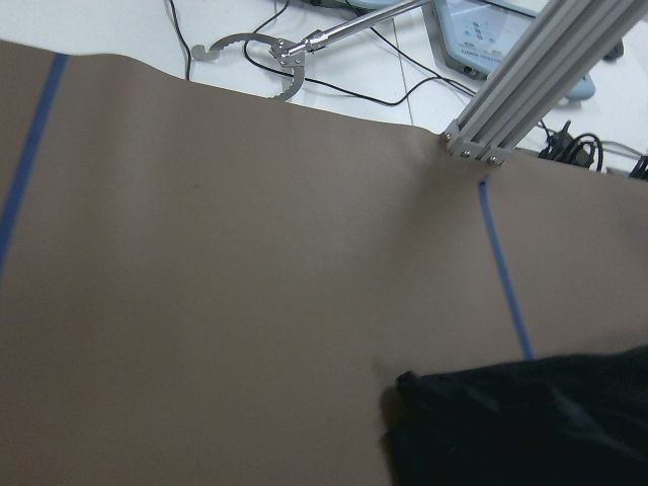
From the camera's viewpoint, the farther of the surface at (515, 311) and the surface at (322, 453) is the surface at (515, 311).
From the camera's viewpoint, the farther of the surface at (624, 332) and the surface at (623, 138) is the surface at (623, 138).
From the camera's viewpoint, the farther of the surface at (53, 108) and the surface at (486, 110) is the surface at (486, 110).
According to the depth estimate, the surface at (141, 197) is 0.356 m from the camera.
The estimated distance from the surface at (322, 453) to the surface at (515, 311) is 0.216 m.
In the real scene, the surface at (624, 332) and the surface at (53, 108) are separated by 0.535 m, point to point.
